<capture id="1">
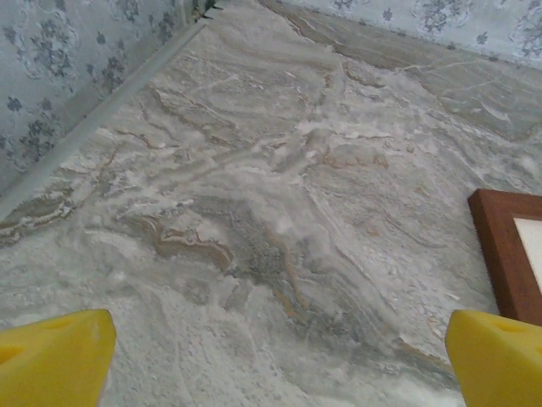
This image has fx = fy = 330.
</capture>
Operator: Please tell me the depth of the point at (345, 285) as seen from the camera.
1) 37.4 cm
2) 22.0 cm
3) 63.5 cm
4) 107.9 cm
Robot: 2
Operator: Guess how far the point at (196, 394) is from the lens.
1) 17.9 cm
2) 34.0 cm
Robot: 1
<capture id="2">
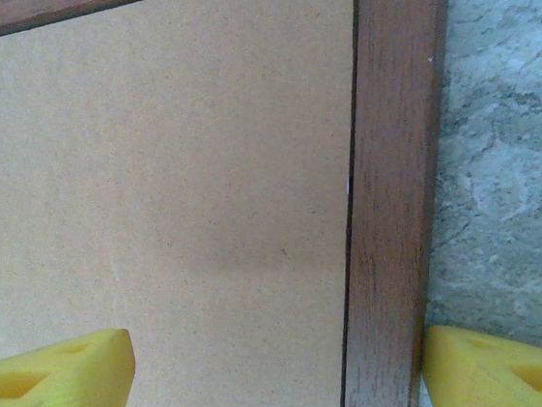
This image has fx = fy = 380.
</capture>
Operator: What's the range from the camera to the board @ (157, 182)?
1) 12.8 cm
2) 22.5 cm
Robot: 1
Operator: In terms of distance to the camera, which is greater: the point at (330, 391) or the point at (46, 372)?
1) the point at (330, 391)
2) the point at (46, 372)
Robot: 1
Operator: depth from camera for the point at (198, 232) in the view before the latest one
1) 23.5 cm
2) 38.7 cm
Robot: 1
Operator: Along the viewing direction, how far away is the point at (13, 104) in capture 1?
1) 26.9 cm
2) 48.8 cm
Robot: 1
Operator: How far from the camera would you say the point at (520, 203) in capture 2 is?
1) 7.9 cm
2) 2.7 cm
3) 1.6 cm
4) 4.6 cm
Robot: 1
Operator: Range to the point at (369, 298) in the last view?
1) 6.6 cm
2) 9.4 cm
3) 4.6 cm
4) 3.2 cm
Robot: 2
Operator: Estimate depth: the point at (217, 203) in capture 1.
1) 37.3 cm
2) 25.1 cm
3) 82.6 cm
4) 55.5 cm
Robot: 2
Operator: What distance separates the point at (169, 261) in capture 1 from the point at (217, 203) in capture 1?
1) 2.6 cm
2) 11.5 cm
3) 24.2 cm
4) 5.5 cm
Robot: 4
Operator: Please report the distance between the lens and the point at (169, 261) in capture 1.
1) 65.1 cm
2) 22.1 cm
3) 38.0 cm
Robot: 2
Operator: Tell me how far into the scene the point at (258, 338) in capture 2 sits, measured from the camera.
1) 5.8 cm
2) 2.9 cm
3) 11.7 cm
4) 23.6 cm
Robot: 3
